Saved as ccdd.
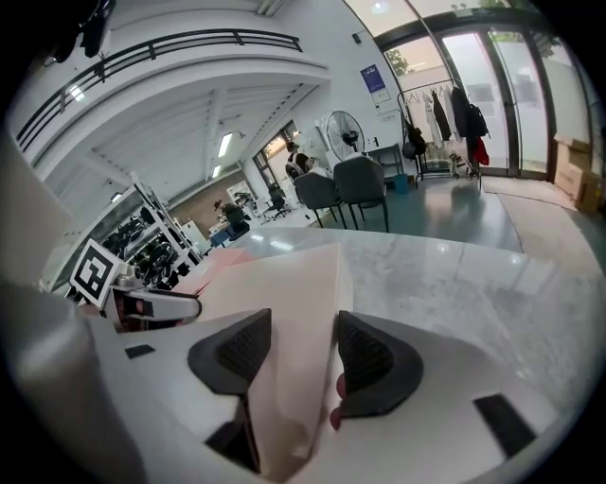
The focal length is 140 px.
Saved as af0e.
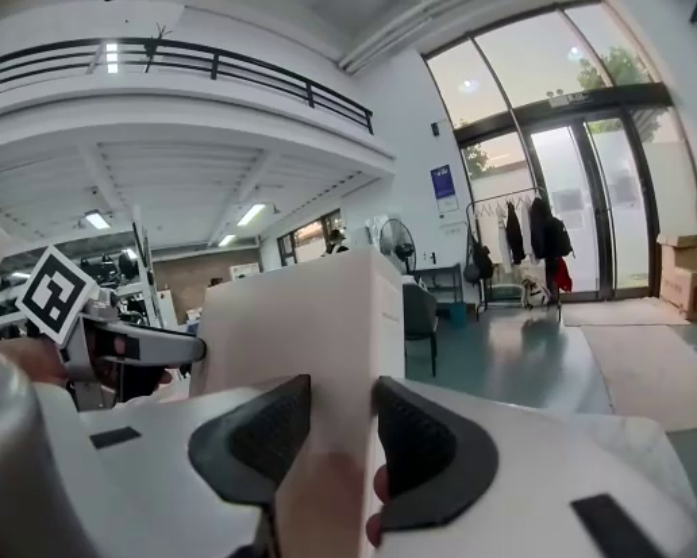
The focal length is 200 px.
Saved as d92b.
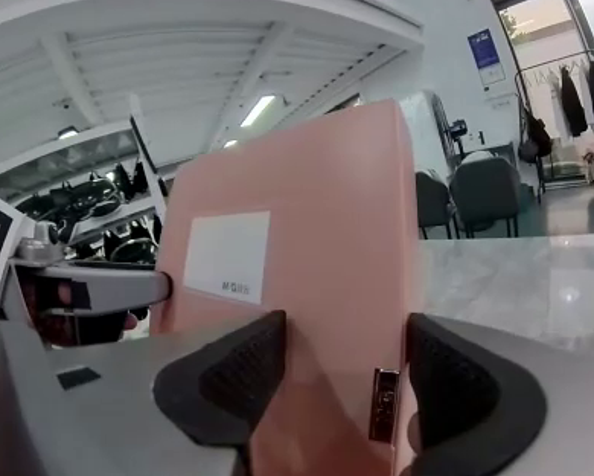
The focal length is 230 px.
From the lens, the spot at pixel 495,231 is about 1.7 meters away.
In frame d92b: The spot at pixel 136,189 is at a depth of 1.6 meters.
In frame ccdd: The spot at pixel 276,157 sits 4.4 meters from the camera.
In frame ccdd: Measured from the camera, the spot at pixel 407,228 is 1.3 meters away.
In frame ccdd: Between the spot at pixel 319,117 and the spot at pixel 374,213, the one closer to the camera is the spot at pixel 374,213.
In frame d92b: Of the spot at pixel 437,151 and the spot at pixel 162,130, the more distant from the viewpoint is the spot at pixel 162,130.
